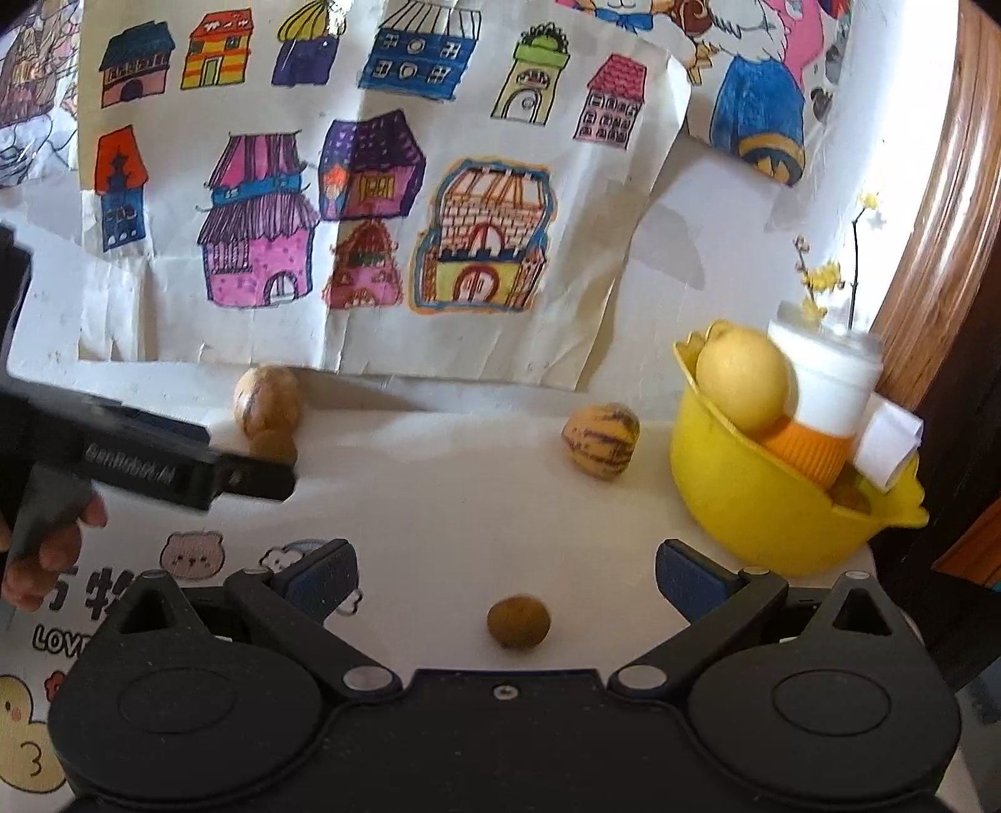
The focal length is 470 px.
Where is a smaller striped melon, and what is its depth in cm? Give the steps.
Pixel: (600, 441)
Endpoints: (586, 475), (610, 403)
Size in the image = √((610 - 586)² + (475 - 403)²) = 76 px
Actual size ≈ 5.0 cm
Distance = focal length × actual size / size in the image = 470 × 5.0 / 76 = 30.9 cm
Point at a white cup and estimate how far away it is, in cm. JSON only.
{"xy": [832, 388], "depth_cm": 21.8}
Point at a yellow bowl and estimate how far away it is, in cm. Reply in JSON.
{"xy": [744, 500], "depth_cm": 23.9}
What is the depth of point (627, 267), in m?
0.302
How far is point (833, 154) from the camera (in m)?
0.257
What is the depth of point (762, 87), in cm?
22.1
